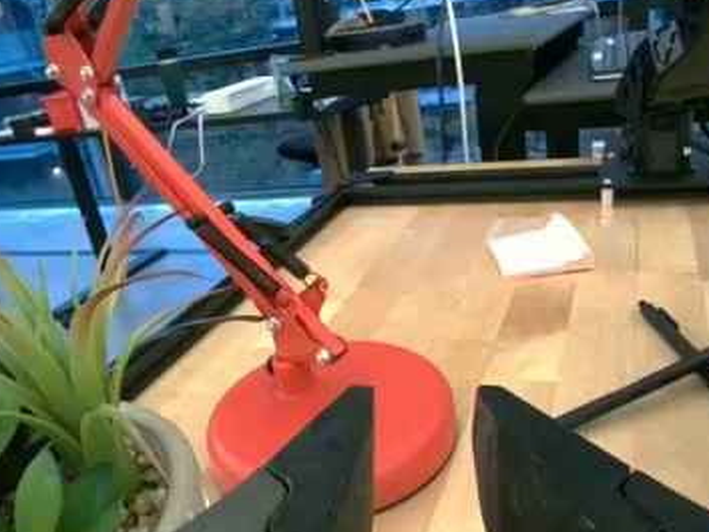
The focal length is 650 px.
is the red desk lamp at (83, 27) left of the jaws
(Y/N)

Y.

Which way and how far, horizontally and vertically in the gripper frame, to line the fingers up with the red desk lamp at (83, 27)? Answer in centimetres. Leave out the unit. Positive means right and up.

(-17.7, 8.0)

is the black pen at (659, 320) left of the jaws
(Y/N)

N.

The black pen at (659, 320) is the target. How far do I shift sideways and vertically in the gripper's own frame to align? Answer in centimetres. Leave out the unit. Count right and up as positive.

(20.1, -11.1)

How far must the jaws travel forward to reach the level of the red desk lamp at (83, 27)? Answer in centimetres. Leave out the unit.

32.3

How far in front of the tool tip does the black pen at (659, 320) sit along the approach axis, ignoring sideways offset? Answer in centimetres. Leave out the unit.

33.1

